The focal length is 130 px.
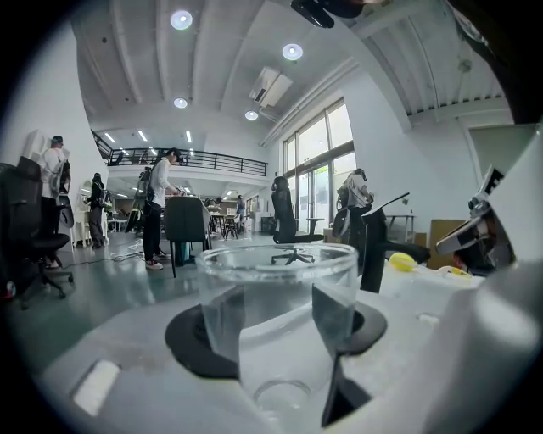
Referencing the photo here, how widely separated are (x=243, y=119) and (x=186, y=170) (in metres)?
3.68

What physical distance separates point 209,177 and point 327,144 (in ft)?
15.31

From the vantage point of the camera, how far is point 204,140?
522.5 centimetres

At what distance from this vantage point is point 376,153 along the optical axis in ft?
6.64

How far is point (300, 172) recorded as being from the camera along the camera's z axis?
14.600 ft

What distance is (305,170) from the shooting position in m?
4.26

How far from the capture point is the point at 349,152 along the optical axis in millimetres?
2767

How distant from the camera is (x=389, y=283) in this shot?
0.826 ft

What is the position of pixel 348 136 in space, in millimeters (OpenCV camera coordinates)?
(1929, -2316, 2790)

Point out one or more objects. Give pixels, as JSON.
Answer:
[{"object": "clear glass cup", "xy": [280, 314]}]

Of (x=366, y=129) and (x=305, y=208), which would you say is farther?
(x=305, y=208)

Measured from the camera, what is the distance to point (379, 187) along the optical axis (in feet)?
6.77

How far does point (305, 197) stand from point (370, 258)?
14.447 feet

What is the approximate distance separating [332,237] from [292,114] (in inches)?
179.14

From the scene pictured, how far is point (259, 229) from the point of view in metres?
6.02

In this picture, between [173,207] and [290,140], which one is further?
[290,140]

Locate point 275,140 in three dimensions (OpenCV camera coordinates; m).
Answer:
(-0.045, -3.905, 5.487)

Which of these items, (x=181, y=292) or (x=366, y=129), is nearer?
(x=181, y=292)
